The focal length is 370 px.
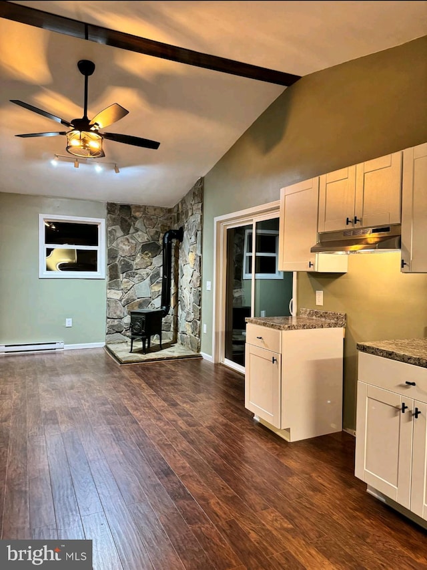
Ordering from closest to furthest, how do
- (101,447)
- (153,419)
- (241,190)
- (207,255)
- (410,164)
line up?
(410,164) → (101,447) → (153,419) → (241,190) → (207,255)

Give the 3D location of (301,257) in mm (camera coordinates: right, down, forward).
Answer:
(733, -227, 3086)

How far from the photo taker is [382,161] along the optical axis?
2357mm

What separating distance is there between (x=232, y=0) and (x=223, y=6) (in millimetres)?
644

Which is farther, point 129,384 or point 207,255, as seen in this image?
point 207,255

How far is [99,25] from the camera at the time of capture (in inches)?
92.1

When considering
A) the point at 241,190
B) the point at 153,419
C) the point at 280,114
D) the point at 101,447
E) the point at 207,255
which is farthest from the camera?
the point at 207,255

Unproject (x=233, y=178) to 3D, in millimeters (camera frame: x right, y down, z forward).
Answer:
(264, -1386, 4828)

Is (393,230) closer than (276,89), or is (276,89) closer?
(393,230)

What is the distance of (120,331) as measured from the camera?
641 cm

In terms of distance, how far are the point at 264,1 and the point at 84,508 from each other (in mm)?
2425

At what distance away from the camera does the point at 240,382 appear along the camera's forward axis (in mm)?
4418

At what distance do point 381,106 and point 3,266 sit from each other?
539cm

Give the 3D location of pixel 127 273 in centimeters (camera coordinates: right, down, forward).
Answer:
(-148, -20, 643)

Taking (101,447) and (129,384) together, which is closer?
(101,447)

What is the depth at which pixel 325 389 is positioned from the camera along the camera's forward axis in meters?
3.02

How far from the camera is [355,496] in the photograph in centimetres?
218

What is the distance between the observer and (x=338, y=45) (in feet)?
8.93

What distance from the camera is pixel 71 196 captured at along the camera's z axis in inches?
235

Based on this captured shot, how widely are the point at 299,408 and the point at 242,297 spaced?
220 centimetres

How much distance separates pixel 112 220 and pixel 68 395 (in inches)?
131

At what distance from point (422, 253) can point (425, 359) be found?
0.64 meters

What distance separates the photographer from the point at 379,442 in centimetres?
204
